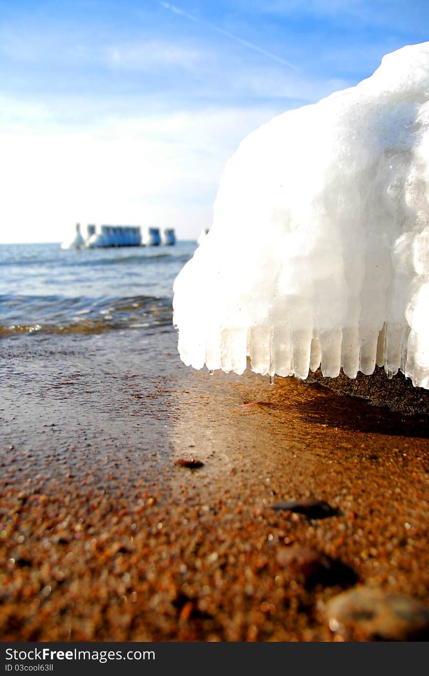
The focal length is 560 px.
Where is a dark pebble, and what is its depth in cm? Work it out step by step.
Position in the image: (315, 567)
Endpoints: (277, 555), (356, 581)
Size in the image = √((356 - 277)² + (581 - 555)²) = 83 px
True size ≈ 2.9 cm
Distance from the camera = focal length · true size / size in the image = 560 · 2.9 / 83 = 19.6 cm
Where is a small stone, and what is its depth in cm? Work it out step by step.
Position in the image: (308, 508)
Endpoints: (272, 505), (339, 512)
Size in the image = √((339 - 272)² + (512 - 505)²) = 67 px
True size ≈ 2.7 cm
Distance from the camera = focal length · true size / size in the image = 560 · 2.7 / 67 = 22.6 cm
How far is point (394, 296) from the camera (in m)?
0.300
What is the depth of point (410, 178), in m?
0.294
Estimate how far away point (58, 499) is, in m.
0.236
